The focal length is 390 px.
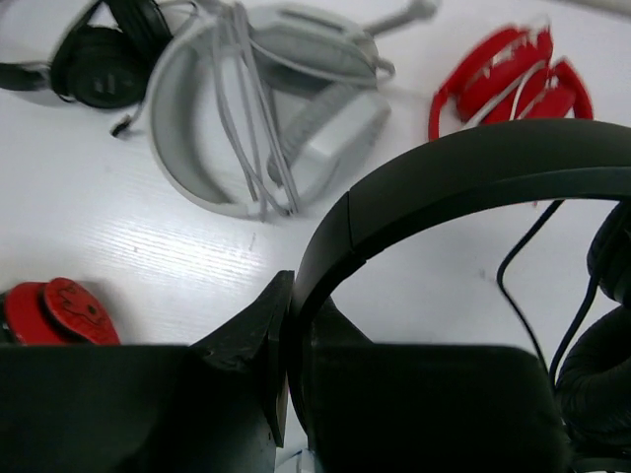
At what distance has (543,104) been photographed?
32.3 centimetres

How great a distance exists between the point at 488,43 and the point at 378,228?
1.124ft

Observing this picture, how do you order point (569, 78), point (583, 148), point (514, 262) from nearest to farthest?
point (583, 148) → point (569, 78) → point (514, 262)

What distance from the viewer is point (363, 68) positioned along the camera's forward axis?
0.30 m

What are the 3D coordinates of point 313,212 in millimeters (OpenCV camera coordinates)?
(-2, -27, 381)

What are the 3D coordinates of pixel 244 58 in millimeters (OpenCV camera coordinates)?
(-58, -147, 312)

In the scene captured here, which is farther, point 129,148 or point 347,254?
point 129,148

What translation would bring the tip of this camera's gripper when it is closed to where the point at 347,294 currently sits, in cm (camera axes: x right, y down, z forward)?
(3.7, 3.6, 23.1)

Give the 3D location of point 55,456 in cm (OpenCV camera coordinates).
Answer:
(-1.9, 1.6, 2.8)

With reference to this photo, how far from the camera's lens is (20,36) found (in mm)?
362

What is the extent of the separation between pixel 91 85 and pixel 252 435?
360 mm

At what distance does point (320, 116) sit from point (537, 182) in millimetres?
241

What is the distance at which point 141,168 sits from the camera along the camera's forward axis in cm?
36.8

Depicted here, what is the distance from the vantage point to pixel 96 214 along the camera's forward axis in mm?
363

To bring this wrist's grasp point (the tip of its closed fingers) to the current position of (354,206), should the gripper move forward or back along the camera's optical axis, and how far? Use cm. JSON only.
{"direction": "back", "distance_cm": 6.4}

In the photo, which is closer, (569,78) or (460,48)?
(569,78)

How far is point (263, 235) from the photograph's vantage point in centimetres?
37.6

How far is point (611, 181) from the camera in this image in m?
0.07

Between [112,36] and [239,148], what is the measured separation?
0.443ft

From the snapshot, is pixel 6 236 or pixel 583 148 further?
pixel 6 236

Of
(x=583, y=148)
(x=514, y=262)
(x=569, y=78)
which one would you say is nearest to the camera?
(x=583, y=148)

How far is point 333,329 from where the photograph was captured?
0.09 metres

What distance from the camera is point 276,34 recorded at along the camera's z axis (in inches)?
11.69

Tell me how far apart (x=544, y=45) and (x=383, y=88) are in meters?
0.14

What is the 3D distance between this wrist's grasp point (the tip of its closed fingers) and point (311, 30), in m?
0.23

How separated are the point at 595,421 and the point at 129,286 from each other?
35.6cm

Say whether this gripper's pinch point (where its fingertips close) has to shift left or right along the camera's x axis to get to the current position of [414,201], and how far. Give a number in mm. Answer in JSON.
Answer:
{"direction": "right", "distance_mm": 25}
